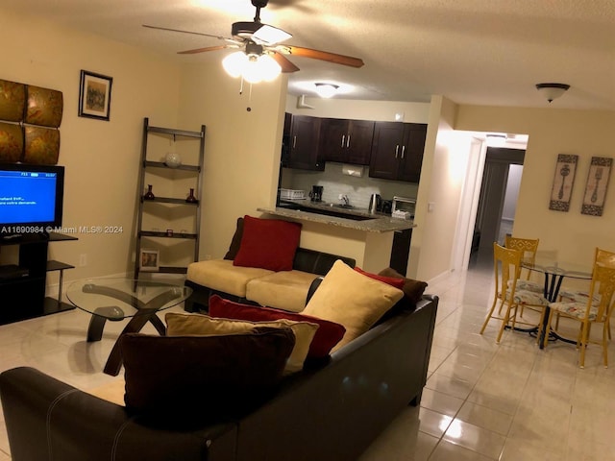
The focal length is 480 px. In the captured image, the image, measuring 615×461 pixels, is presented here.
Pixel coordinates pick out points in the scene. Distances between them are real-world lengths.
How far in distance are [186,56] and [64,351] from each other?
3.09m

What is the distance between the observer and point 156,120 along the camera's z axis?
518 cm

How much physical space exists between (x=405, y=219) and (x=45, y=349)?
14.2ft

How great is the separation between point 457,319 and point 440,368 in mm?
1437

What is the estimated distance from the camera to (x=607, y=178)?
16.8 feet

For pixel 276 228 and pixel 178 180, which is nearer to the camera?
pixel 276 228

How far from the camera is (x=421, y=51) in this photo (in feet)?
11.9

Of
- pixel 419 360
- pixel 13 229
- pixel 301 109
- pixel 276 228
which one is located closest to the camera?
pixel 419 360

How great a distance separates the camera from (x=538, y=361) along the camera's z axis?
3943mm

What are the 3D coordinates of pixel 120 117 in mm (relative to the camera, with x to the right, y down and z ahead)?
(-1853, -1119, 4781)

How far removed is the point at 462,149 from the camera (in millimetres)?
6543

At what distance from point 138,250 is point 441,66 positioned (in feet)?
11.1

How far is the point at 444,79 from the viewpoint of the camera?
14.8 feet

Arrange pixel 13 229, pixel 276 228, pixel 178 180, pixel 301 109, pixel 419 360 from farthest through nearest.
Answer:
pixel 301 109 > pixel 178 180 > pixel 276 228 > pixel 13 229 > pixel 419 360

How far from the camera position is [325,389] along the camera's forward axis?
177 centimetres

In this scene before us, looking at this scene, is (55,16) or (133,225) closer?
(55,16)

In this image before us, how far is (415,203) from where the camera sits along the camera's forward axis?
6.07 meters

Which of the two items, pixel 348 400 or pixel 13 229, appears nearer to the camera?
pixel 348 400

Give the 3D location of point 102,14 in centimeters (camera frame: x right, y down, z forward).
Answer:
(-156, -164, 366)

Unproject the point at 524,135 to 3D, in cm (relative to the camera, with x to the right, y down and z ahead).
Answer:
(259, -113, 575)

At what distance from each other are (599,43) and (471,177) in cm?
432

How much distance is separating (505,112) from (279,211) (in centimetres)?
301

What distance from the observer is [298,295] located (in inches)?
144
